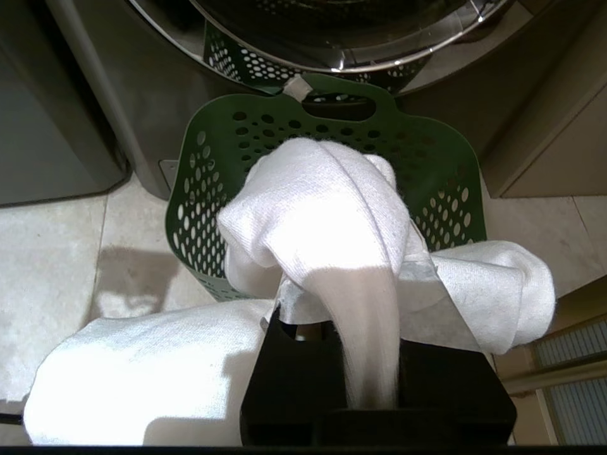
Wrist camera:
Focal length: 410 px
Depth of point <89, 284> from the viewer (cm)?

74 centimetres

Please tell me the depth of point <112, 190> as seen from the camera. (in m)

0.82 metres

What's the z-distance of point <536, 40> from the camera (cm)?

53 centimetres

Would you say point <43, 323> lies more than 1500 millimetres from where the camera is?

No

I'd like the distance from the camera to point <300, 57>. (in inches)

20 inches

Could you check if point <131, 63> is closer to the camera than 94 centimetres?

Yes

